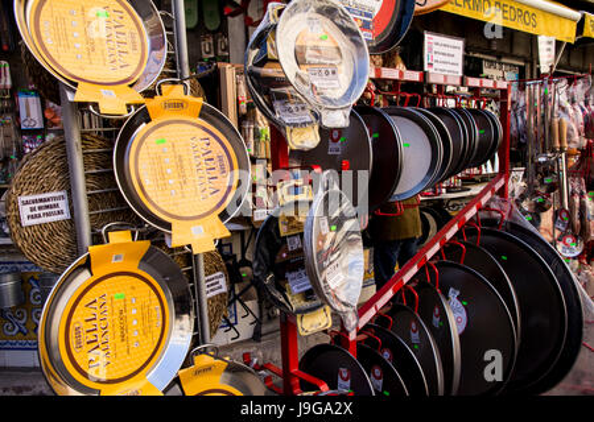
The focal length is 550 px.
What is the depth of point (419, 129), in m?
2.04
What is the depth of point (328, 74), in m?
1.63
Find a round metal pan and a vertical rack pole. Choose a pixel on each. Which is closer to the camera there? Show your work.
Round metal pan: at (569, 303), depth ≈ 230.8 cm
Vertical rack pole: at (75, 170), depth ≈ 156.2 cm
Compare the depths: 156.2 < 230.8
Closer: vertical rack pole
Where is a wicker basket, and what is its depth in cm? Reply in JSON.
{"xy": [54, 180], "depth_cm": 157.1}
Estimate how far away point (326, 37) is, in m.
1.65
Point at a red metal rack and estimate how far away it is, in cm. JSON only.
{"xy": [423, 255], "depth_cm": 225.2}
